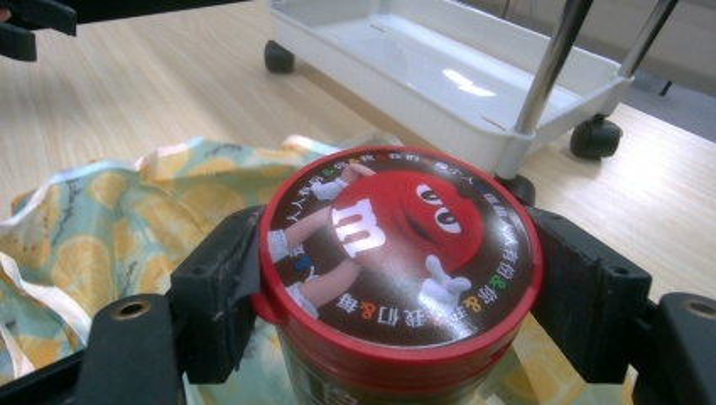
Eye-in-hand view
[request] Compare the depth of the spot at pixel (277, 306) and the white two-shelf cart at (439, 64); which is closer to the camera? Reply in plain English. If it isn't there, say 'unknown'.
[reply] The spot at pixel (277, 306) is the nearer one.
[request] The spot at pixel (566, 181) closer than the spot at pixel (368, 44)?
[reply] yes
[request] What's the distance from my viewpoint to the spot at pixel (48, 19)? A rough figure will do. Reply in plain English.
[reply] 0.32 m, roughly.
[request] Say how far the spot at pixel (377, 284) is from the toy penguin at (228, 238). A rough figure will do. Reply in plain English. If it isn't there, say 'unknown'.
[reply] unknown
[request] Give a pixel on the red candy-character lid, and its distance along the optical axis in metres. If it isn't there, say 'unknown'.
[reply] (397, 248), 0.08 m
